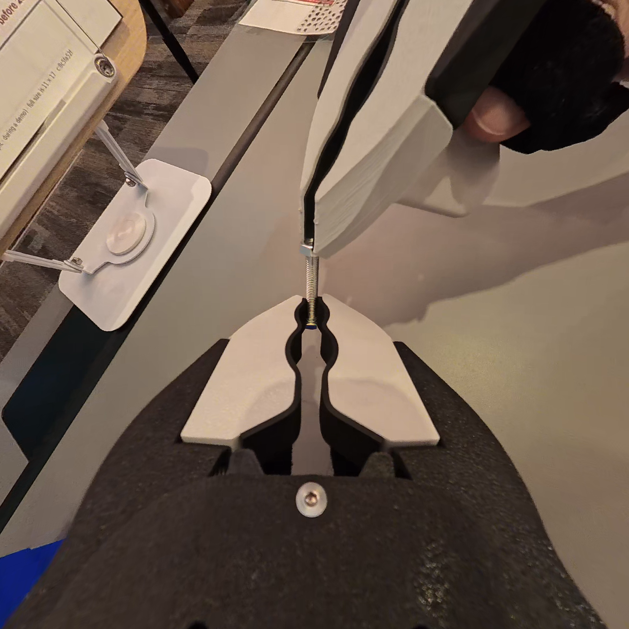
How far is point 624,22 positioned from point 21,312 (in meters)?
2.49

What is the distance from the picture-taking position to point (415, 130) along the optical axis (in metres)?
0.07

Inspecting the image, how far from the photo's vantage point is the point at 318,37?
0.35 meters

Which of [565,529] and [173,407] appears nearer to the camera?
[173,407]

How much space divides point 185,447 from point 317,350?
0.572 feet

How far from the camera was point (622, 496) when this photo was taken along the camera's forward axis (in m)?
0.15

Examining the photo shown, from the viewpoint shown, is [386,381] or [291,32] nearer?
[386,381]

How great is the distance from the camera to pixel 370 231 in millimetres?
250

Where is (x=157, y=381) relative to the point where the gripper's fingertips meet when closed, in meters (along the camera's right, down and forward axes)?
(-0.163, 0.078, 0.131)

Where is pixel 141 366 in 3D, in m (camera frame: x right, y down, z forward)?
(-0.188, 0.056, 0.287)

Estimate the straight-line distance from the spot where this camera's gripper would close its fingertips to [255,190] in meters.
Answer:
0.23

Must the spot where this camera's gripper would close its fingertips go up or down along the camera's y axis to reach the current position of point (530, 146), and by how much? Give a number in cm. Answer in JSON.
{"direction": "up", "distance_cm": 4.4}

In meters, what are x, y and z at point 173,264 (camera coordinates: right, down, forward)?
(-0.171, -0.061, 0.319)

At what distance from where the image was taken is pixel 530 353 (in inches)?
7.30

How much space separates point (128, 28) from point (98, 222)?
25.1 cm

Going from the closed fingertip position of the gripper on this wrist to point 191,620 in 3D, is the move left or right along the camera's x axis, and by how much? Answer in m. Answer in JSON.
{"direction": "left", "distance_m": 0.016}

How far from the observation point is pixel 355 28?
0.09m

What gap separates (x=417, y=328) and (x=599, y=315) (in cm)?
11.6

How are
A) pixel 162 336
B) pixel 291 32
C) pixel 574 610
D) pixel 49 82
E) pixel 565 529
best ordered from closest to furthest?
pixel 574 610 → pixel 565 529 → pixel 49 82 → pixel 162 336 → pixel 291 32

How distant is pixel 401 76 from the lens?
0.223 ft

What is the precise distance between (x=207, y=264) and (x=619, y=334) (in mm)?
353

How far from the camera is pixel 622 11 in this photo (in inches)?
2.40

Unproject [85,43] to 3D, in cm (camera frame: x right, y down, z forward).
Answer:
(-17.2, -20.3, 19.8)

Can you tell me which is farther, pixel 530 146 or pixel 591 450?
pixel 591 450

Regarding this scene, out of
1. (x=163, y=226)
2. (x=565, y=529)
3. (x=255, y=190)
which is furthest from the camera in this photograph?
(x=163, y=226)

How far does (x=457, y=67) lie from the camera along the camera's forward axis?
0.06 metres

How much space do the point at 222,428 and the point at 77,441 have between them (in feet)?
1.11
